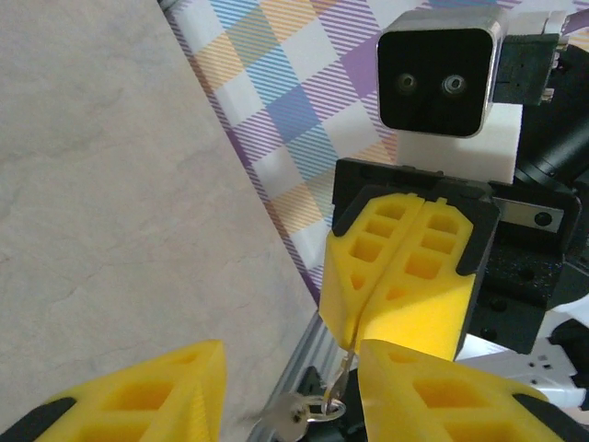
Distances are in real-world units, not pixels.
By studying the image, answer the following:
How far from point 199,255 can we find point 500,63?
1.357ft

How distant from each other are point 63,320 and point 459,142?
31.3cm

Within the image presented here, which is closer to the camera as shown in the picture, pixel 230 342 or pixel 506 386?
pixel 506 386

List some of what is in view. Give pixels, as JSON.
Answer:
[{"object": "key", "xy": [296, 417]}]

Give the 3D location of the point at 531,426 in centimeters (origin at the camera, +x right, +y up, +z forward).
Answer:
(3.7, -3.2, 5.5)

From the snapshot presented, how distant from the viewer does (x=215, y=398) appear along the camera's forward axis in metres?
0.08

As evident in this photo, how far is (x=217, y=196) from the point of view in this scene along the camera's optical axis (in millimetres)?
582

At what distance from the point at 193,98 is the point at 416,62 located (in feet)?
1.94

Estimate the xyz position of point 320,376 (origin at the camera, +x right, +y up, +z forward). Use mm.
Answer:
(54, -264, 619)

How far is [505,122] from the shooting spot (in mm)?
145

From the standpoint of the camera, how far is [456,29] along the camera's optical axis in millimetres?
123

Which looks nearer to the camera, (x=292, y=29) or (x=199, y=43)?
(x=292, y=29)

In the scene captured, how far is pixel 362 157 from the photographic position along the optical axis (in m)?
0.72

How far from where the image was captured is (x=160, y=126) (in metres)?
0.53

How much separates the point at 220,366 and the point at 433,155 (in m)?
0.13

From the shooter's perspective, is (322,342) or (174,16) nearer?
(322,342)

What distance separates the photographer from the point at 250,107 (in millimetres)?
764

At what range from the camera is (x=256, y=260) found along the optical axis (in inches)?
23.72
